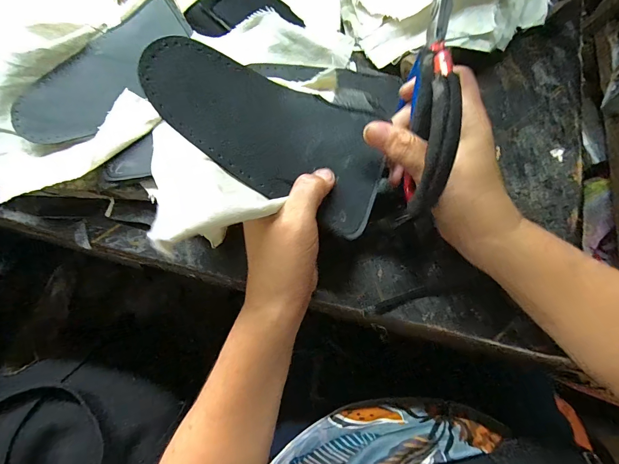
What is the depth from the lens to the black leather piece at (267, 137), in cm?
21.4
